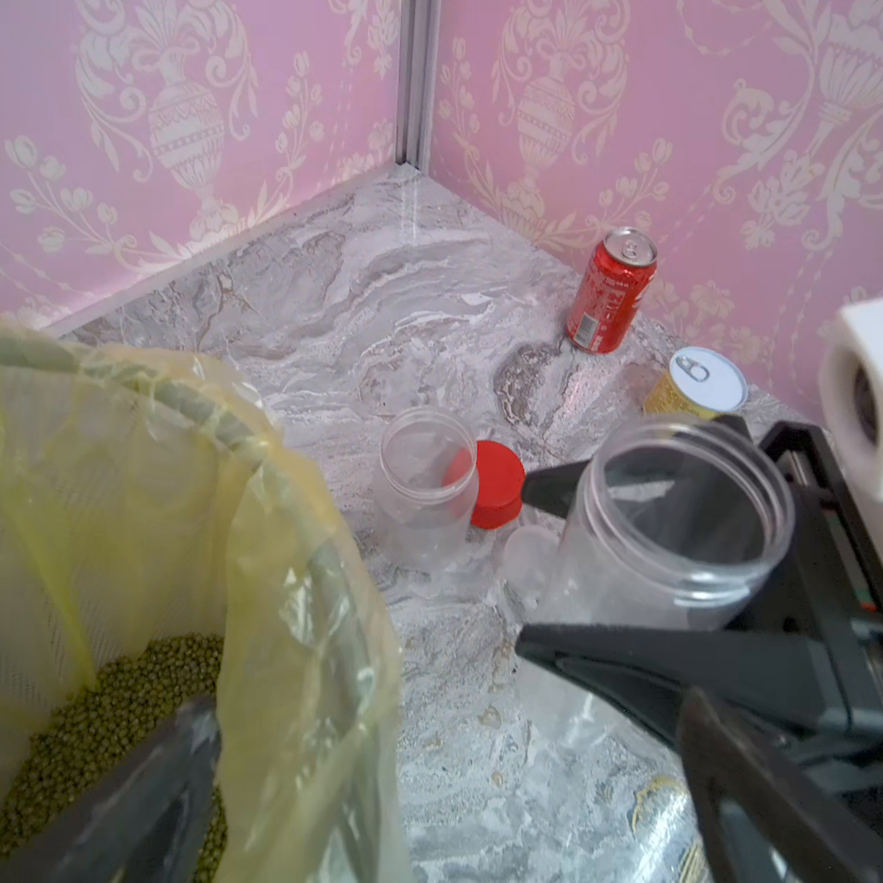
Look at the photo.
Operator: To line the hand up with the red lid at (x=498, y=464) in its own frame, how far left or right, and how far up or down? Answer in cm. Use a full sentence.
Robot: The in-plane displacement from the gripper axis to the red lid at (x=498, y=464) amounts to 4 cm to the right and 13 cm down.
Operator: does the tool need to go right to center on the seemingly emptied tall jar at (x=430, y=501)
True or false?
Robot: False.
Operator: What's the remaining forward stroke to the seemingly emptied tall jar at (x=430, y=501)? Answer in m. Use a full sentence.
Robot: The gripper's remaining advance to be level with the seemingly emptied tall jar at (x=430, y=501) is 0.19 m.
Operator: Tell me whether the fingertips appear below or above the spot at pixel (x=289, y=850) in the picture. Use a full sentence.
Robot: In the picture, the fingertips are above the spot at pixel (x=289, y=850).
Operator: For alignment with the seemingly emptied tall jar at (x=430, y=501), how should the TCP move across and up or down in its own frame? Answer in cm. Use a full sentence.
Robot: In the end effector's frame, pointing the fingers straight at the seemingly emptied tall jar at (x=430, y=501) calls for a shift of 1 cm to the left and 8 cm down.
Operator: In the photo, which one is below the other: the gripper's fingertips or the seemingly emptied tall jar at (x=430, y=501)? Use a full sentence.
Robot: In the photo, the gripper's fingertips are below the seemingly emptied tall jar at (x=430, y=501).
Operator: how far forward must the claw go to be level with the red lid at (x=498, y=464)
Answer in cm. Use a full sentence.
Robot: The remaining forward travel before the fingers are even with the red lid at (x=498, y=464) is 31 cm.
